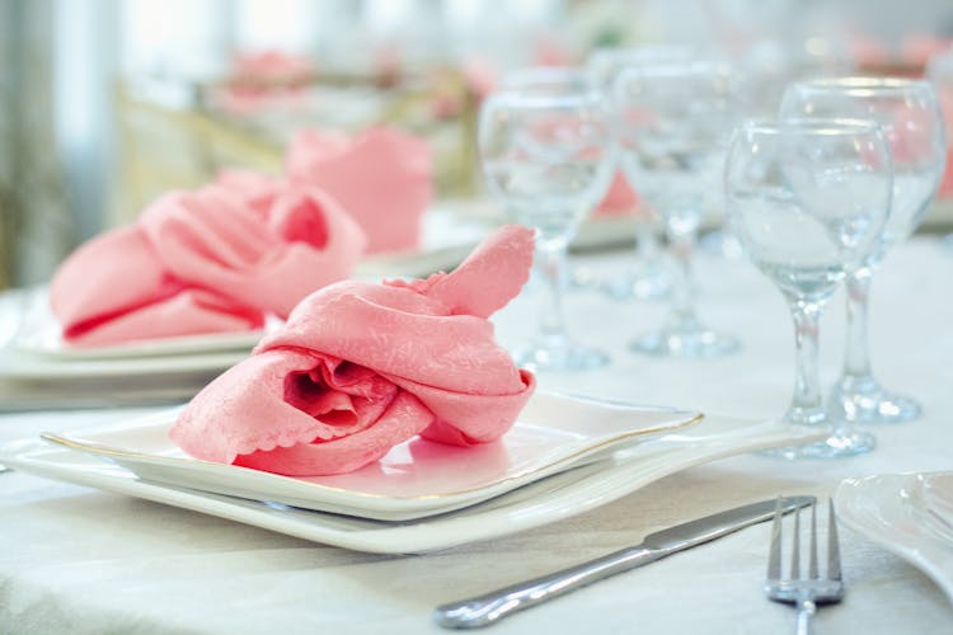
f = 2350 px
How long is the wine glass at x=811, y=234?
[1] 14.7cm [2] 10.3cm [3] 20.9cm [4] 7.3cm
[1]
Tell me the distance between the camera and the wine glass at x=811, y=234.
[1] 211.2cm [2] 102.9cm
[2]
Give an estimate of the distance between the pink napkin at x=371, y=371 and the wine glass at x=811, y=234.
[1] 20.9cm [2] 43.0cm
[1]
